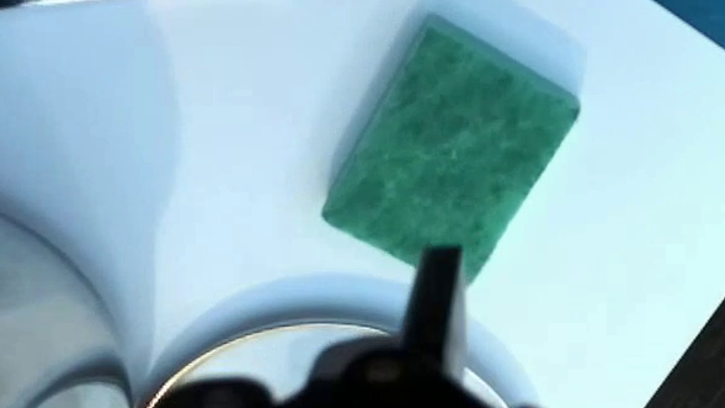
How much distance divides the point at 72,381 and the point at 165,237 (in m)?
0.06

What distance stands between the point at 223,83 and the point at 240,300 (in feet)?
0.28

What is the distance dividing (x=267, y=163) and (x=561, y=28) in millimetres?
117

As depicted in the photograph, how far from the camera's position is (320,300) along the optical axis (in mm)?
359

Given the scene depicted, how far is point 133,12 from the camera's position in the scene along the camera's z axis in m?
0.33

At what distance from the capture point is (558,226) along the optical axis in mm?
341

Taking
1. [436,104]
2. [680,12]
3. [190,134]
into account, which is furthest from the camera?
[680,12]

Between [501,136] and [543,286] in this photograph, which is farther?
[543,286]

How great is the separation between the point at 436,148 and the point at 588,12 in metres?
0.07

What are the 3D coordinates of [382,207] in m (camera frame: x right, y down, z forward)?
(0.007, 0.001, 0.319)

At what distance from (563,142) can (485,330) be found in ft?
0.28

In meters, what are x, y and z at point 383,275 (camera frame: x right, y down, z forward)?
(0.009, 0.028, 0.354)

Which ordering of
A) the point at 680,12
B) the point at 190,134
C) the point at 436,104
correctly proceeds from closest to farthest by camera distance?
the point at 436,104 < the point at 190,134 < the point at 680,12

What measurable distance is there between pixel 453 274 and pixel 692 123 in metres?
0.21

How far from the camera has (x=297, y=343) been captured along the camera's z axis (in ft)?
1.19

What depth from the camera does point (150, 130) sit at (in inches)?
13.45

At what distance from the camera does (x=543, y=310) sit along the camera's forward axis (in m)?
0.35

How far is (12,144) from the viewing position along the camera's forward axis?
1.146ft

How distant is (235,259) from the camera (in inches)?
14.05

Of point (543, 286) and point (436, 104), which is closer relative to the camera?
point (436, 104)

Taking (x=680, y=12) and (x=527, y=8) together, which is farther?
(x=680, y=12)

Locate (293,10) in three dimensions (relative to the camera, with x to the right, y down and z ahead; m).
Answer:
(-0.023, -0.067, 0.320)

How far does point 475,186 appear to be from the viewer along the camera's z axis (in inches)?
12.21
